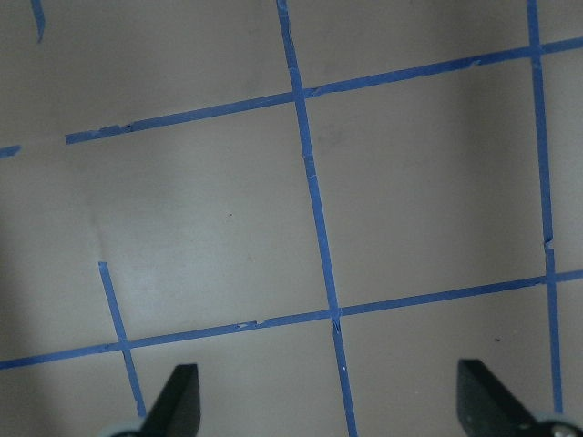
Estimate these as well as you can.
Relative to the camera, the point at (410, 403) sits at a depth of 50 cm.
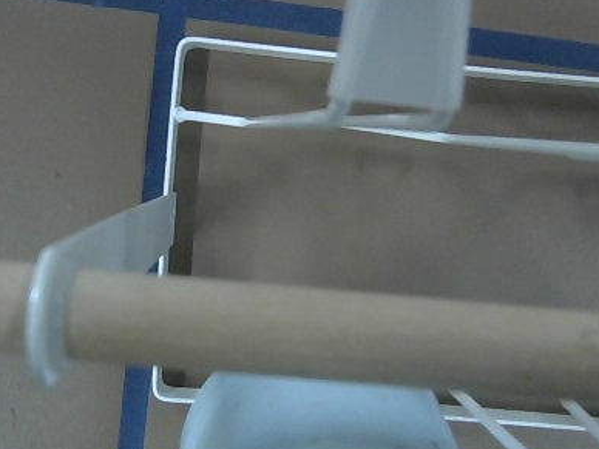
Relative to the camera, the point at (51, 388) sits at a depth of 27 cm.
